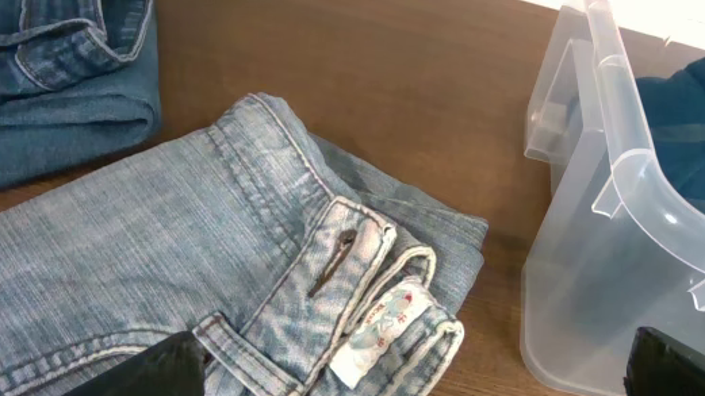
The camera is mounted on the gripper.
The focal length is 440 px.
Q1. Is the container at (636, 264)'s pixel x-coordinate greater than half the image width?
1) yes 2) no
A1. 1) yes

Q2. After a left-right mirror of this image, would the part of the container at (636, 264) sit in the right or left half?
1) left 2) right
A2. 1) left

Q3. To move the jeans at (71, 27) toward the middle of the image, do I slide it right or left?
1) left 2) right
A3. 2) right

